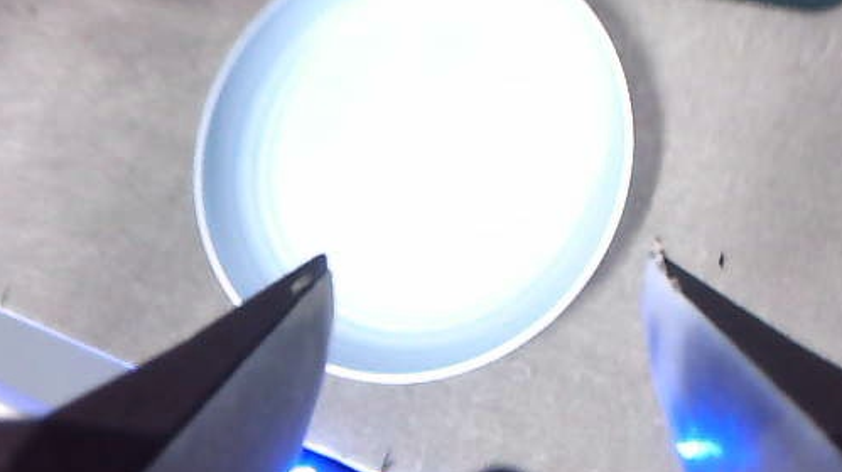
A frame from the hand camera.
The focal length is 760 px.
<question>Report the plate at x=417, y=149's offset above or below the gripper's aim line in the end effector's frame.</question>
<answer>Down 6.5 cm</answer>
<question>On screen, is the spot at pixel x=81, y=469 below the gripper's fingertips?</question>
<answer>Yes</answer>
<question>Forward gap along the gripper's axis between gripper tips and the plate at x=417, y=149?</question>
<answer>22.1 cm</answer>
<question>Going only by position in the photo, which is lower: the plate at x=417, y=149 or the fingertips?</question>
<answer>The fingertips</answer>
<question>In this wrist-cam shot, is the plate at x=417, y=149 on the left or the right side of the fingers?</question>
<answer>Left</answer>
